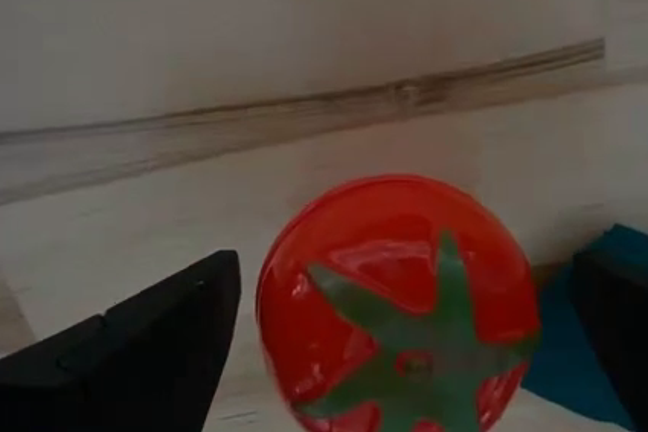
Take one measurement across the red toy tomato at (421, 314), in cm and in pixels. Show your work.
Real size ≈ 5.0 cm
Edges: (259, 329), (537, 305)
Size in pixels = √((537 - 259)² + (329 - 305)²) = 279 px
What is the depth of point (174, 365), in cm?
7.7
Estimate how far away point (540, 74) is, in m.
0.11
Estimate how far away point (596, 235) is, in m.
0.13
